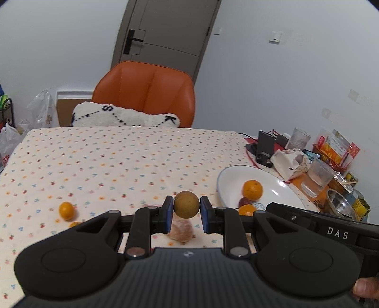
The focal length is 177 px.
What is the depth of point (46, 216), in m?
0.181
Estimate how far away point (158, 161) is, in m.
0.379
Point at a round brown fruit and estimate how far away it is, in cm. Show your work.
Location: (186, 204)
Endpoints: (187, 191), (187, 219)
Size in pixels = 219 - 191 = 28 px
True size ~ 2.4 cm
Depth = focal length * true size / size in pixels = 177 * 2.4 / 28 = 15.2 cm
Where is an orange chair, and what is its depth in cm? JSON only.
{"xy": [147, 95], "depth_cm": 79.1}
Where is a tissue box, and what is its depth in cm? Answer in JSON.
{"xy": [291, 163], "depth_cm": 44.3}
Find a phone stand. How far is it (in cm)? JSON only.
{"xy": [265, 147], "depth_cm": 52.9}
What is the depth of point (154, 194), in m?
0.293
